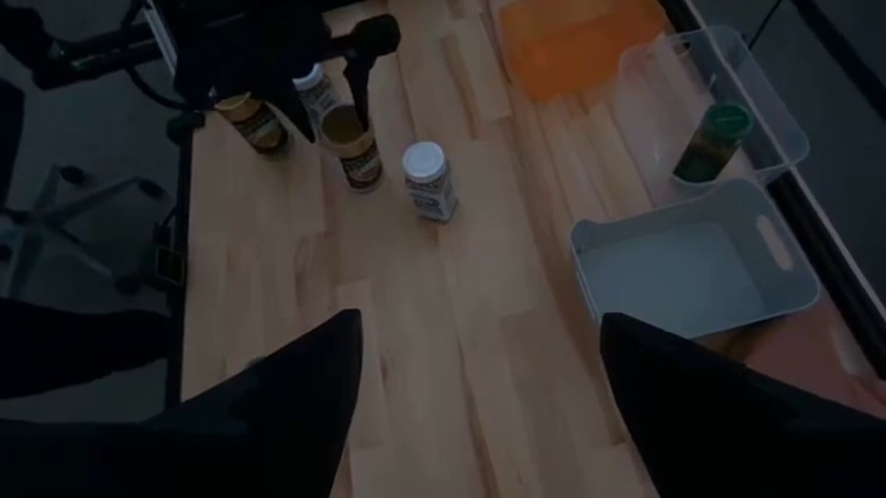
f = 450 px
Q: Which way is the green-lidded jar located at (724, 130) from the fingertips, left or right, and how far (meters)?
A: Right 0.258 meters.
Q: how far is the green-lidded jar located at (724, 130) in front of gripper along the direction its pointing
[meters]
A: 0.355 meters.
